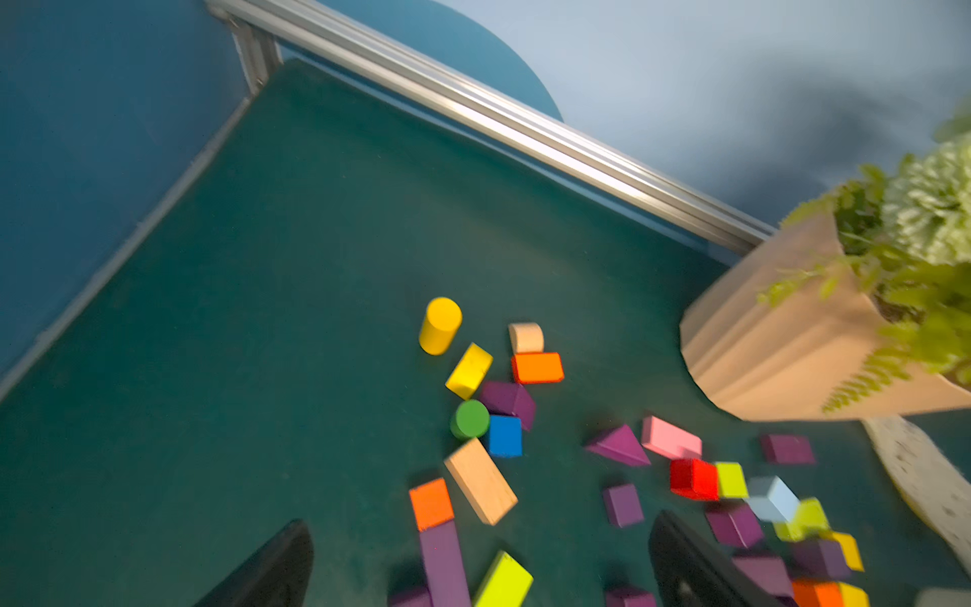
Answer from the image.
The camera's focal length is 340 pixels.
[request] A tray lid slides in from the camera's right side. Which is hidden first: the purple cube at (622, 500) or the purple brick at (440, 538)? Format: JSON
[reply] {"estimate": "the purple cube"}
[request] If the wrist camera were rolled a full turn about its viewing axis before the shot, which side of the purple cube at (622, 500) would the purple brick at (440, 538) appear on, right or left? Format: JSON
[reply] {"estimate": "left"}
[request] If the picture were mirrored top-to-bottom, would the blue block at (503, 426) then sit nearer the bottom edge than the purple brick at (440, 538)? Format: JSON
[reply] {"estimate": "yes"}
